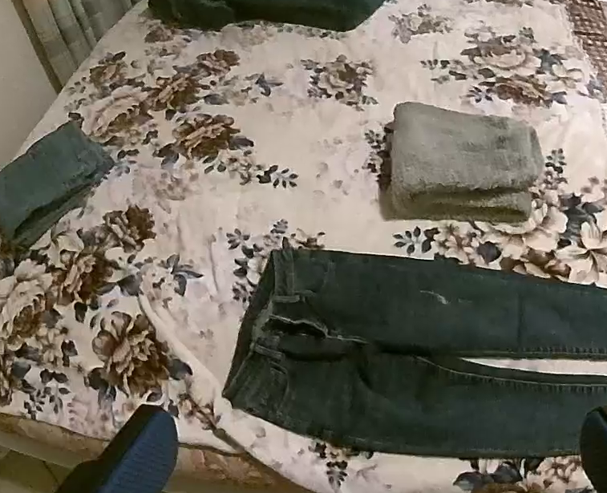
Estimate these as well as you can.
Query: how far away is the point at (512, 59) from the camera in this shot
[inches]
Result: Looks like 48.5 inches.
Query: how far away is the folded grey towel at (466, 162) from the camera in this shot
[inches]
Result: Looks like 35.4 inches.
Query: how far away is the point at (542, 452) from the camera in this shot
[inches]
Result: Looks like 26.5 inches.
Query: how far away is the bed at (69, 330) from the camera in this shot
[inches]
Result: Looks like 36.2 inches.
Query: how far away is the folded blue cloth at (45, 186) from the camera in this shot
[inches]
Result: Looks like 42.0 inches.
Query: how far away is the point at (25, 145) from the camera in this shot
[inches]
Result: Looks like 51.7 inches.
